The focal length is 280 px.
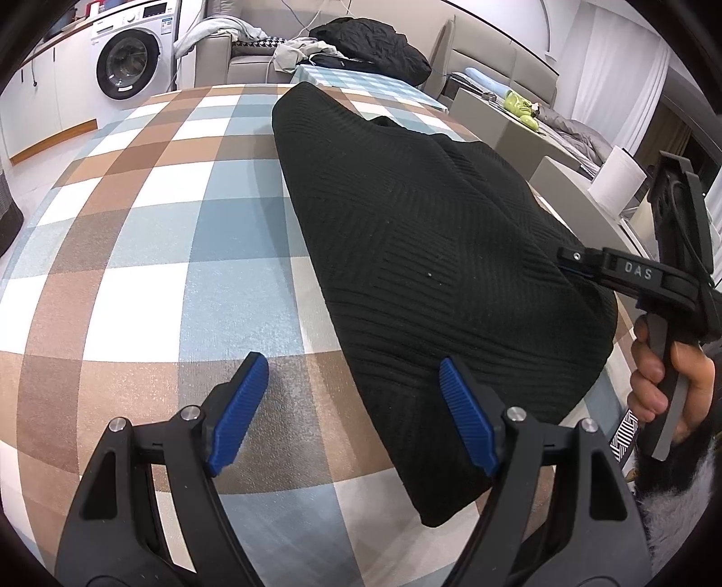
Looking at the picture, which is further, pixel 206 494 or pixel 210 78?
pixel 210 78

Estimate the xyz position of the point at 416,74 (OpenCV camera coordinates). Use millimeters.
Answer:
(463, -1501, 1477)

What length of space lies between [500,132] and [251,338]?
103.1 centimetres

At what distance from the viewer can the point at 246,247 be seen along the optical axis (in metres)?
0.186

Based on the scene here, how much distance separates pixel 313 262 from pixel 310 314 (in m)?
0.032

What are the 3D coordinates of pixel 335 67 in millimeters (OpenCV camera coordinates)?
(-87, -1340, 1280)

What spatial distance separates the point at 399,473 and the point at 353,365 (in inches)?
2.48

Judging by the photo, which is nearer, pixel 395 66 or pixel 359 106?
pixel 359 106

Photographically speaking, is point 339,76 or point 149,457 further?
point 339,76

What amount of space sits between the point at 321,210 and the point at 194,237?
98mm

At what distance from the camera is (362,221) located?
180 mm

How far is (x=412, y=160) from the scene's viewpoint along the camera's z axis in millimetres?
265

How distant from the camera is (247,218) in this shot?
0.203 metres

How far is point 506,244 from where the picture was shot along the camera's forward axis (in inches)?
8.02

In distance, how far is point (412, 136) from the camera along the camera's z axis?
0.300 metres

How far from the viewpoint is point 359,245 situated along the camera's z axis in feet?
0.554

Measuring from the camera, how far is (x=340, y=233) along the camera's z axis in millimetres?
173

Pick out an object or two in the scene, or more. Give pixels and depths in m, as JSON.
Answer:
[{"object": "checked counter", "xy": [149, 252], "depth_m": 0.163}]
